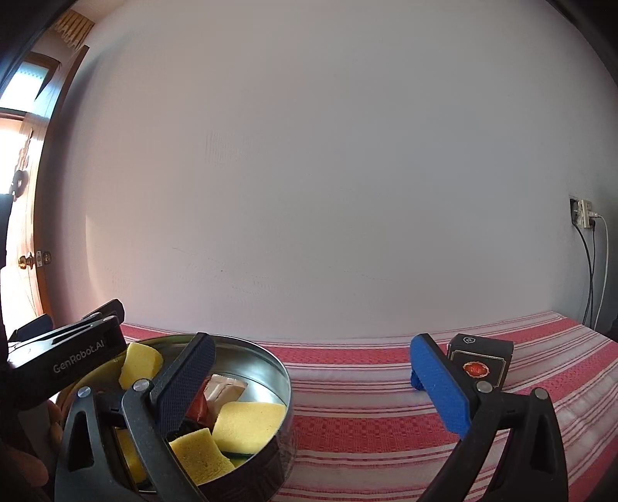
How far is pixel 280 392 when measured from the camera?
225 mm

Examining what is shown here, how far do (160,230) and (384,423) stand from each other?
20.31 inches

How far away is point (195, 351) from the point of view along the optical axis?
87 millimetres

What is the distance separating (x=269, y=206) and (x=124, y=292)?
17.17 inches

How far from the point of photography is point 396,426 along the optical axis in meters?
0.190

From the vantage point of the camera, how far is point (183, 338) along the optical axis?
272mm

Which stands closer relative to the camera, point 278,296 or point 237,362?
point 237,362

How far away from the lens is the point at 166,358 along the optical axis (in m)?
0.260

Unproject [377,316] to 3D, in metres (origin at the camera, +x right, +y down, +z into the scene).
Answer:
(0.119, 0.091, 0.411)

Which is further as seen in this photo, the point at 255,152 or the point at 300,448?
the point at 255,152

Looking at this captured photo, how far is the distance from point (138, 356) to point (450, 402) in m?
0.306

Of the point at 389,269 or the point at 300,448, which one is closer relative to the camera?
the point at 300,448

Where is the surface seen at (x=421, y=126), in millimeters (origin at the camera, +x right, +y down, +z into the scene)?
(206, -261, 354)

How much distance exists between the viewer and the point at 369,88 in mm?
351

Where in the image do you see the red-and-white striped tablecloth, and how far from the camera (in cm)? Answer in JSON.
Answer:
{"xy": [367, 424], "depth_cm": 19.9}

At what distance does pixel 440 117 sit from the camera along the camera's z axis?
347 millimetres

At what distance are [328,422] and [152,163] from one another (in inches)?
22.80

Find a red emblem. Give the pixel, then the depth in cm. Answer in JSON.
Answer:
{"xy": [476, 369], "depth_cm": 21.1}

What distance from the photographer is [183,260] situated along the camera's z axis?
1.417 ft
